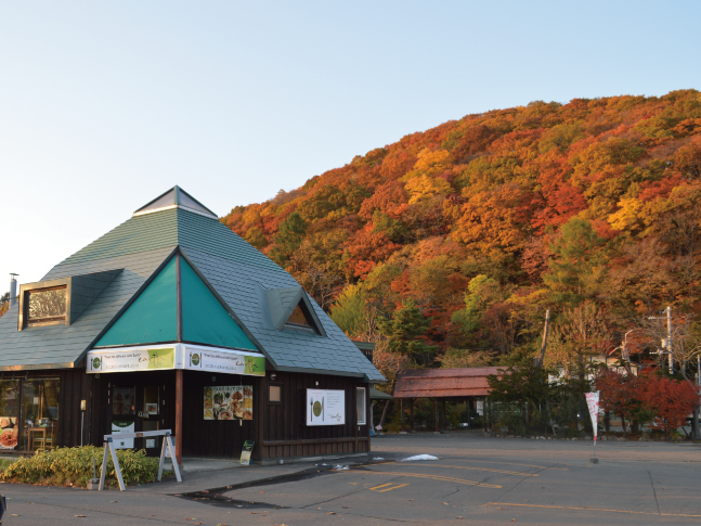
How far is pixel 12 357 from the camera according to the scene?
16.7 meters

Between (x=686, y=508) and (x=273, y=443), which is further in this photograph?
(x=273, y=443)

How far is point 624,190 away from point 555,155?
1192cm

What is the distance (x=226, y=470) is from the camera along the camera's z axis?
15333 millimetres

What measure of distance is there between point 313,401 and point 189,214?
24.3 feet

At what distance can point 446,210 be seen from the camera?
195 feet

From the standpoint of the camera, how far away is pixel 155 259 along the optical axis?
18.2 m

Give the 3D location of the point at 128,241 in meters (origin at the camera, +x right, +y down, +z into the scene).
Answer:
(-7.05, -0.69, 19.98)

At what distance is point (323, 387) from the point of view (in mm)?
19117

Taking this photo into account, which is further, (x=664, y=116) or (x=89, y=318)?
(x=664, y=116)

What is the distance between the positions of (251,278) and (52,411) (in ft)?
22.6

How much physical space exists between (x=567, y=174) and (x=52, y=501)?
2028 inches

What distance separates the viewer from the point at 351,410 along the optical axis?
20.4 m

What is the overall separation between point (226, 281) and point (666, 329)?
33139 mm

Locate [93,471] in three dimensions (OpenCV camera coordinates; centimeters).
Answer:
(-518, 420, 1266)

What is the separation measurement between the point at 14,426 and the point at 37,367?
2244mm

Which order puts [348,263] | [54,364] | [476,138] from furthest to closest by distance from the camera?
1. [476,138]
2. [348,263]
3. [54,364]

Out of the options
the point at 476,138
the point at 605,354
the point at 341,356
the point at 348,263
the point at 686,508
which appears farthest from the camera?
the point at 476,138

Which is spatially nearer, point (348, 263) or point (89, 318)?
point (89, 318)

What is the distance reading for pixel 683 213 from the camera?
1759 inches

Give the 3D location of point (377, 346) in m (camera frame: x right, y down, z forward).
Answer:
(1.75, 5.44, 41.77)

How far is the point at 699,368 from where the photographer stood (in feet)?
140

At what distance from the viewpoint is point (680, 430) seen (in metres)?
37.1
